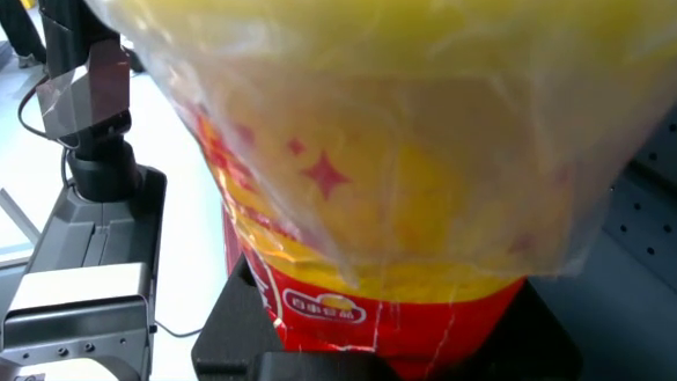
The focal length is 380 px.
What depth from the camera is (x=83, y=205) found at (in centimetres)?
51.8

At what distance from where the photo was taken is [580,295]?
28.2cm

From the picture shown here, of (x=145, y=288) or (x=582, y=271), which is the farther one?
(x=145, y=288)

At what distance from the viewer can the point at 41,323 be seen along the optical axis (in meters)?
0.41

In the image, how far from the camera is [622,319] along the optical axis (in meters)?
0.27

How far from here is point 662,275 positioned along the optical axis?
291mm

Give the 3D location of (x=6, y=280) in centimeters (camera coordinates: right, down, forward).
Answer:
(-87.0, 23.6, 96.4)

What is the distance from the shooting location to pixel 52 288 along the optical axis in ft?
1.41

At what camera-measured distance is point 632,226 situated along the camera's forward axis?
0.31 m

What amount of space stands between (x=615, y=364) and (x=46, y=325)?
0.53m

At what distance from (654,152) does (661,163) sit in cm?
1.0

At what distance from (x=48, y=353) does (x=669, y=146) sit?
2.012 ft

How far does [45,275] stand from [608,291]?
573mm

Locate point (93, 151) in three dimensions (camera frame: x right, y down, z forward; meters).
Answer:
(-0.327, -0.052, 0.492)

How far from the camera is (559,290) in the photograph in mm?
291

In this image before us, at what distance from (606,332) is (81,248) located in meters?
0.56

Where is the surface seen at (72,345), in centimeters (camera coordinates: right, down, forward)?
(-29.5, 17.2, 41.0)

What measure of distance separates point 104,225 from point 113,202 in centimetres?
3.7

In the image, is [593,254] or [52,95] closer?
[593,254]

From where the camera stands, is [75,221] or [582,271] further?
[75,221]

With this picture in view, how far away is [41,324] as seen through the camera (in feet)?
1.34
